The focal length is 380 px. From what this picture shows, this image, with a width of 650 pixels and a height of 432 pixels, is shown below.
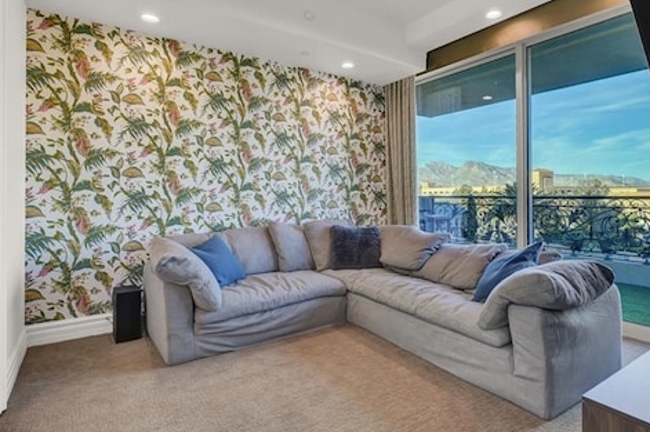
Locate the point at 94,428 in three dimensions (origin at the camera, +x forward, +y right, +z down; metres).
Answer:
(2.04, -1.14, 1.04)

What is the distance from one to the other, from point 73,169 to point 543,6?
424 centimetres

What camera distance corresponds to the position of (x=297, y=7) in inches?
133

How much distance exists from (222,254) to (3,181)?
1.55 m

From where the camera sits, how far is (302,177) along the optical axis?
14.4ft

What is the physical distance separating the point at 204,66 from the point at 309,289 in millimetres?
2362

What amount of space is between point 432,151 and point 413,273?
1837 mm

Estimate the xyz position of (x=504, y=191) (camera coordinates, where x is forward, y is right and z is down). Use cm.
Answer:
(386, 184, -26)

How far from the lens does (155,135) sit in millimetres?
3506

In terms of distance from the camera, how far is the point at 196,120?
3.69m

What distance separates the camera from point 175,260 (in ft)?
8.66

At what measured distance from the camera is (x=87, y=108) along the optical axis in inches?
127

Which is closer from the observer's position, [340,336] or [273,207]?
[340,336]

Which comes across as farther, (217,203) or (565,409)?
(217,203)

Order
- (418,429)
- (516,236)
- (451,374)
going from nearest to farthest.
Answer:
(418,429)
(451,374)
(516,236)

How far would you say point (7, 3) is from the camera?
2.22 m

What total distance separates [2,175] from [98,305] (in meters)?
1.59

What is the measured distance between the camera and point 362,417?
6.76 ft

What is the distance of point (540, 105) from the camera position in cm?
348

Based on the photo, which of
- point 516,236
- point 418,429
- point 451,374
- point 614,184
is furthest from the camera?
point 516,236

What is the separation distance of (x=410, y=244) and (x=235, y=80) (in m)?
2.40

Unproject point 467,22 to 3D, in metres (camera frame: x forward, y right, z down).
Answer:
(3.57, 1.39, -1.89)

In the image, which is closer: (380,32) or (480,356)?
(480,356)
